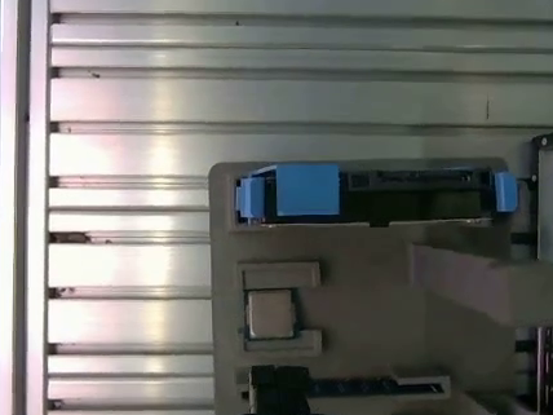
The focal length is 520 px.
Moving sideways, through which edge could the disk leave the frame only after the longer trip: right or left?
Left.
If the image were mirrored left-to-right, which side would the disk be on relative to the small silver chip at pixel 270,316, right or left?
Left.
Would the disk lead if the small silver chip at pixel 270,316 and the disk got reeled in toward the camera together?
Yes.
Moving your eyes downward from the top of the picture, which do you hit first: the small silver chip at pixel 270,316 or the disk?
The disk.
